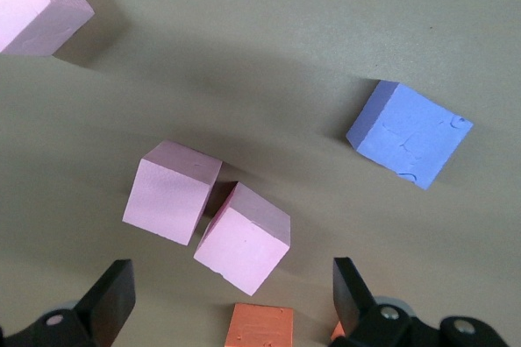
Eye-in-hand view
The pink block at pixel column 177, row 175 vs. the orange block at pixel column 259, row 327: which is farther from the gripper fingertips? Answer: orange block
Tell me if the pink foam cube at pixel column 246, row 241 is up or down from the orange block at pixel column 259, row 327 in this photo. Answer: up
